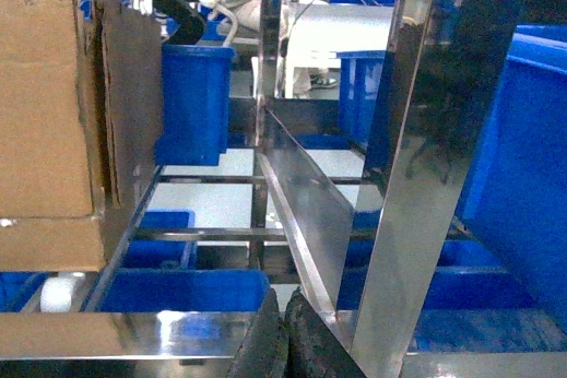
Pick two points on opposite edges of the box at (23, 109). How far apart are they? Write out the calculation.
True size ≈ 19.3 cm
Opposite edges: (23, 0), (23, 270)
Size in the image = 270 - 0 = 270 px
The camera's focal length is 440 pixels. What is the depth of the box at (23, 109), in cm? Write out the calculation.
Depth = focal length × true size / size in the image = 440 × 19.3 / 270 = 31.5 cm
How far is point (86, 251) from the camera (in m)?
0.341
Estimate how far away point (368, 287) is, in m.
0.249
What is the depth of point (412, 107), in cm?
20.0
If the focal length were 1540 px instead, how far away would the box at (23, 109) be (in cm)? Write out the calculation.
Depth = focal length × true size / size in the image = 1540 × 19.3 / 270 = 110.1 cm
